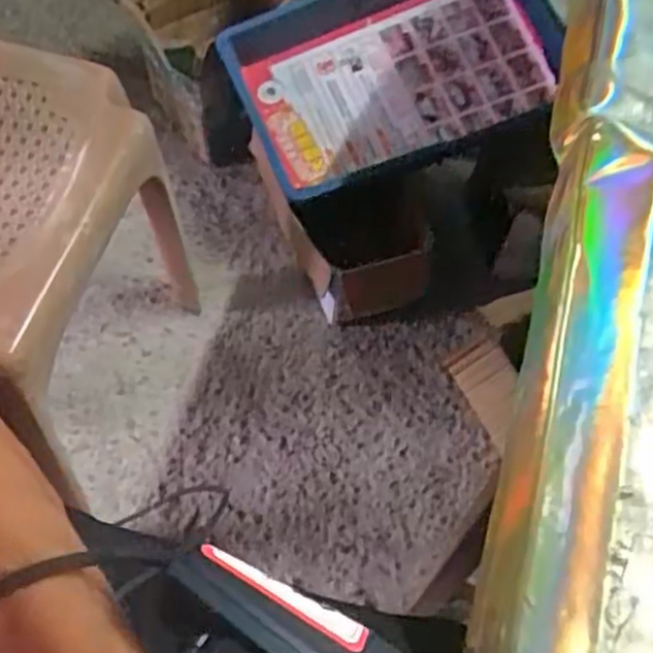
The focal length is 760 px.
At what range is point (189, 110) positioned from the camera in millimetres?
1106

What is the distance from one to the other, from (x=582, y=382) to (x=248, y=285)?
69.6 cm

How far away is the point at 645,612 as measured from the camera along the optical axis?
1.213 feet

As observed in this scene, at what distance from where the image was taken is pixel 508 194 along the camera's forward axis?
0.96 metres

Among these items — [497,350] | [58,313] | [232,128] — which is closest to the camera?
[58,313]

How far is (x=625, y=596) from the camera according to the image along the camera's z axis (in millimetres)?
372

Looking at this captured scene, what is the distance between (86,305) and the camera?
1.04 metres

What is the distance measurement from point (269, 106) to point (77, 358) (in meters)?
0.43

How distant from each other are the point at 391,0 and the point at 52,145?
550mm

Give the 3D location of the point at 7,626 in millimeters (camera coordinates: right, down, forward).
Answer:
(-98, 92, 232)

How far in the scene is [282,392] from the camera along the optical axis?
0.99 metres

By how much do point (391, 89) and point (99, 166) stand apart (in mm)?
517

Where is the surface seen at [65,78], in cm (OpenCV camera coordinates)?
(-24.8, -23.5, 70.3)

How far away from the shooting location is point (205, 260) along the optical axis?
1090mm

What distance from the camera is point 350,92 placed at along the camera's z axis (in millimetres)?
1048

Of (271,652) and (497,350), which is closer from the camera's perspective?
(271,652)

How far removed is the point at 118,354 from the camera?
1.01 meters

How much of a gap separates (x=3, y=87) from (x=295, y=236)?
1.530 ft

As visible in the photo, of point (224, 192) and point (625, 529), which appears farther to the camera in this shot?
point (224, 192)

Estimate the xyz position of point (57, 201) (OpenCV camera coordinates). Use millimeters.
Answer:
(-231, -107, 640)

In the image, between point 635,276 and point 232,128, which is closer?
point 635,276

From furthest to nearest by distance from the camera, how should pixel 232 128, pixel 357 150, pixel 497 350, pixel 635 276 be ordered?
pixel 232 128
pixel 357 150
pixel 497 350
pixel 635 276

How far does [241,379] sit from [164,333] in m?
0.13
